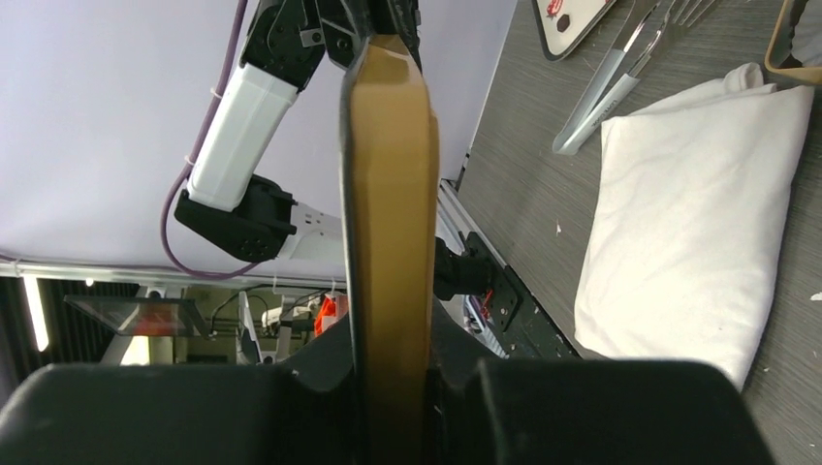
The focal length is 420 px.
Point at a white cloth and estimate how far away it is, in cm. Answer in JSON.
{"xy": [700, 154], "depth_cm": 34.1}
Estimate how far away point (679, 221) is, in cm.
35.3
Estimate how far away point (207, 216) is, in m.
0.46
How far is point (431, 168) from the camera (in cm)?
6.2
